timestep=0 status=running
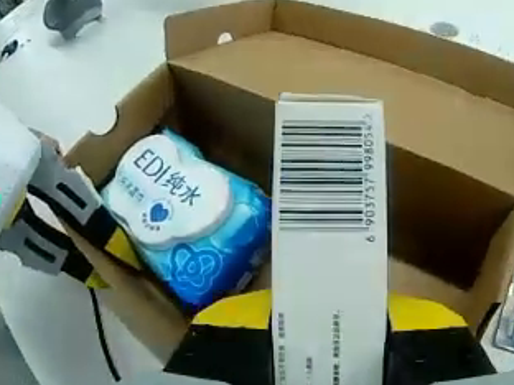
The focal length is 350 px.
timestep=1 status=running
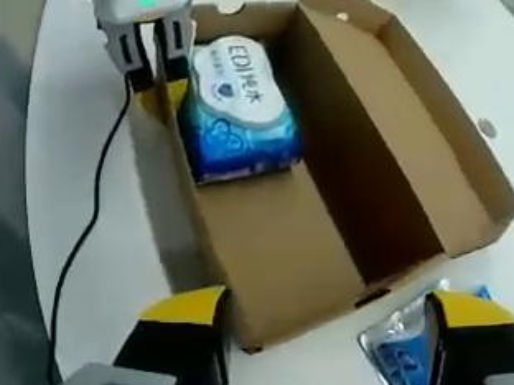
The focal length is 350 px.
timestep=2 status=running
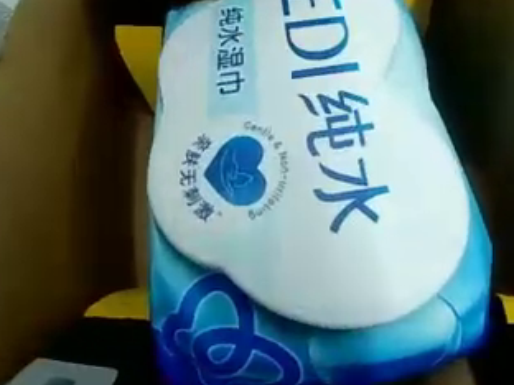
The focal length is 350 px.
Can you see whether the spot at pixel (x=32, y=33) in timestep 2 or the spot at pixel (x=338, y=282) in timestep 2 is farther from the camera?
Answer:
spot at pixel (x=32, y=33) in timestep 2
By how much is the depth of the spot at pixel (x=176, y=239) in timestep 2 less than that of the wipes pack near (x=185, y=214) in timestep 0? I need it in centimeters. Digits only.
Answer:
14.5
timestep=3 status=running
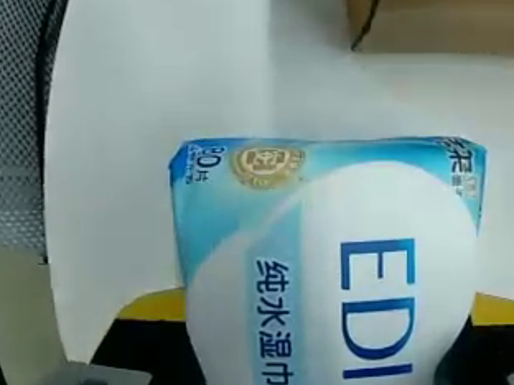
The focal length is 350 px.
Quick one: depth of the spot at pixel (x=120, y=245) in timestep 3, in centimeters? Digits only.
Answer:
14.5
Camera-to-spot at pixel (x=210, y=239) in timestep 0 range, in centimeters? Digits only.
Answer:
21.7
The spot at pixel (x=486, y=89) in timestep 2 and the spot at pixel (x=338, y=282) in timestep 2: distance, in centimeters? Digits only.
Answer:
8.6
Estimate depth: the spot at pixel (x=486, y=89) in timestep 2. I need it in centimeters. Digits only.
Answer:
9.5
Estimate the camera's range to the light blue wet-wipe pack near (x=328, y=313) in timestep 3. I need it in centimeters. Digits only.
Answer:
7.7
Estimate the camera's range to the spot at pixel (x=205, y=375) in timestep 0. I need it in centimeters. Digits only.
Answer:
7.2
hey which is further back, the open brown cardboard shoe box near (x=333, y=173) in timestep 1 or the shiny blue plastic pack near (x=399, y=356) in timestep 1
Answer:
open brown cardboard shoe box
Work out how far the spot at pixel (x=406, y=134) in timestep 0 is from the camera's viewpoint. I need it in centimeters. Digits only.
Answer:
18.9
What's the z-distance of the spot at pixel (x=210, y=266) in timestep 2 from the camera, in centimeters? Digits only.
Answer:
7.3
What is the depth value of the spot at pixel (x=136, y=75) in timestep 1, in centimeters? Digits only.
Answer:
27.4
